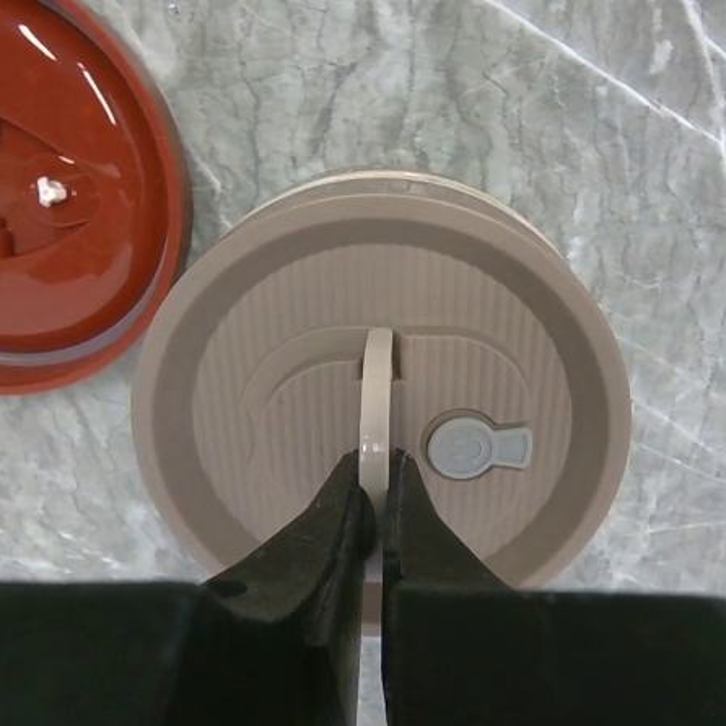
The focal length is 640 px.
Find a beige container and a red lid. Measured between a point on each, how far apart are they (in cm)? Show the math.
Beige container: at (246, 391), depth ≈ 14.9 cm
Red lid: at (28, 194), depth ≈ 18.0 cm
Gap across the image ≈ 8.9 cm
Depth gap = 18.0 − 14.9 = 3.1 cm
Distance = √(gap across the image² + depth gap²) = √(8.9² + 3.1²) = 9.4 cm
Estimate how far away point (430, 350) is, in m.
0.142
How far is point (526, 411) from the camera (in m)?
0.149
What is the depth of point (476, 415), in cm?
14.7
